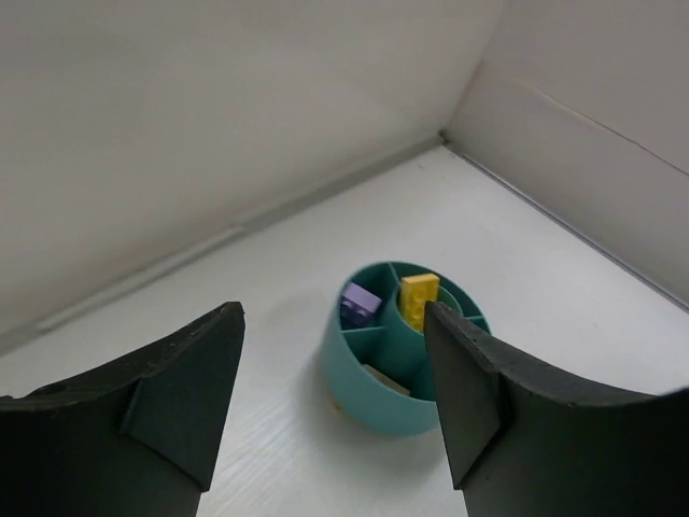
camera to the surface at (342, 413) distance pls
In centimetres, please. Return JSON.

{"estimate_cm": 40.0}

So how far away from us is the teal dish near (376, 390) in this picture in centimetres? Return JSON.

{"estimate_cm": 32.8}

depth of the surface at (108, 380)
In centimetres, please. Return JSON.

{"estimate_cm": 8.0}

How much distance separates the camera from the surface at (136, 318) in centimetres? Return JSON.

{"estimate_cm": 40.6}

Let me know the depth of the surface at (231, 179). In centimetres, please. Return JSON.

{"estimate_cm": 47.5}

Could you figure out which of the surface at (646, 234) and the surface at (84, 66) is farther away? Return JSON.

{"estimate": "surface at (646, 234)"}

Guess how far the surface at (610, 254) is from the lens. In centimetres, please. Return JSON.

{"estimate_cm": 74.5}

